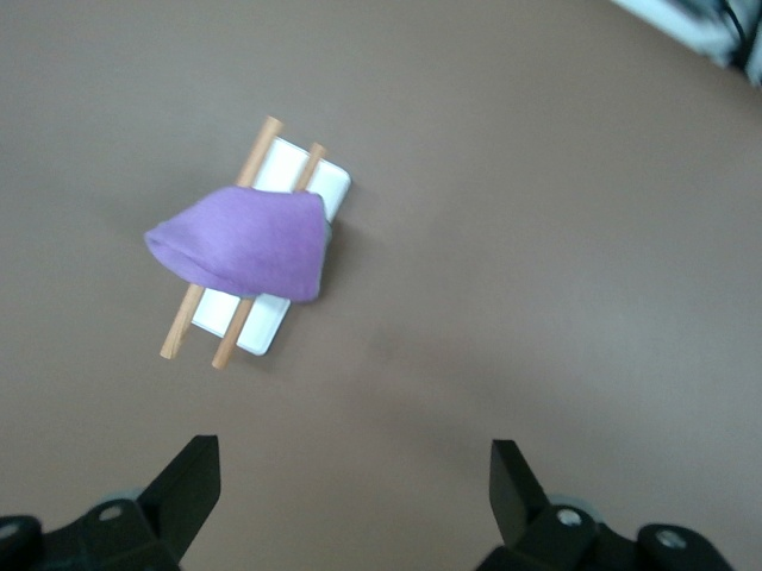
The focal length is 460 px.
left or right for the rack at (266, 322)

left

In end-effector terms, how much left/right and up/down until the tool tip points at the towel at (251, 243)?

4.4 inches to the left, 3.3 inches up

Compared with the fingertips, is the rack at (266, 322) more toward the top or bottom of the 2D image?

top

